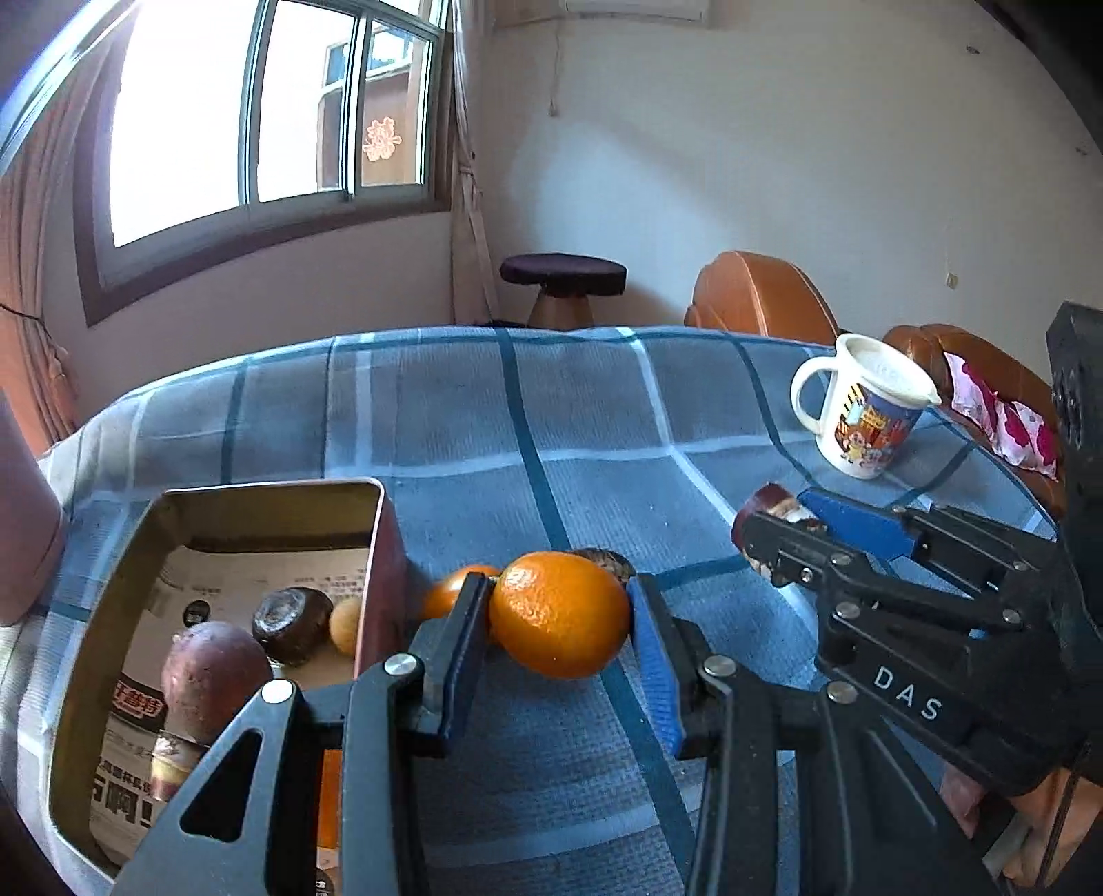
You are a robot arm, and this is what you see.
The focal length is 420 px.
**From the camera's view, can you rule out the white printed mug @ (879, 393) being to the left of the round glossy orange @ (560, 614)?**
yes

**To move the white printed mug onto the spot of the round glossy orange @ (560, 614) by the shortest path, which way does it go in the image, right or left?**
left

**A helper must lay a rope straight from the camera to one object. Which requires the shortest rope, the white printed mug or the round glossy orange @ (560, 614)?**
the round glossy orange

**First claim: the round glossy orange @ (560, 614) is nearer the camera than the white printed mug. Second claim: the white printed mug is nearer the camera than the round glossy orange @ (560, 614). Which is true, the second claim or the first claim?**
the first claim

